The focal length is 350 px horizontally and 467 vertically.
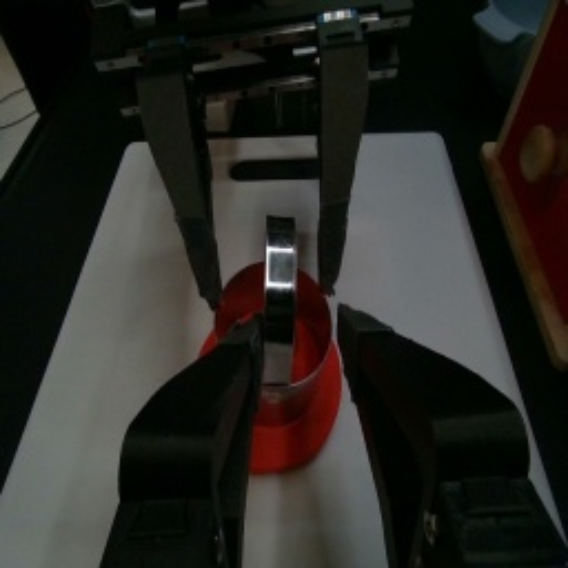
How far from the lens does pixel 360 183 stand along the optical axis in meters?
0.28

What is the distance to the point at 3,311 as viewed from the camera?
0.774 ft

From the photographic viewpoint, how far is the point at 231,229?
0.26 meters

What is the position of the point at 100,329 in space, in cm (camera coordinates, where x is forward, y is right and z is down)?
(22.5, -11.9, 2.2)

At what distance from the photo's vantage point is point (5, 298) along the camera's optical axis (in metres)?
0.24

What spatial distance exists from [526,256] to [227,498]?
219 millimetres

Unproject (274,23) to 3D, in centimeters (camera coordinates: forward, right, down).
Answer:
(15.2, -0.4, -8.6)

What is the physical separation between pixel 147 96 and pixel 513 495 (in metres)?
0.16

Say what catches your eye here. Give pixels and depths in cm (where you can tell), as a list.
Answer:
- handle [285,278]: 14.6 cm
- cutter [285,378]

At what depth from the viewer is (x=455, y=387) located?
0.08 m

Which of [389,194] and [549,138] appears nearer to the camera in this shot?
[549,138]

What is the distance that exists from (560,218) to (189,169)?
207 millimetres

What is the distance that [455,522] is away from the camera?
0.07m

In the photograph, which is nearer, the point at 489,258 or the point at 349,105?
the point at 349,105

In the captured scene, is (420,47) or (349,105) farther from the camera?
(420,47)

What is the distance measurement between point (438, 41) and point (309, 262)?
0.28 metres

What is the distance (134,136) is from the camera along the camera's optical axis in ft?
1.06

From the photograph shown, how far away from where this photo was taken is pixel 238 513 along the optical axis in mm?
101
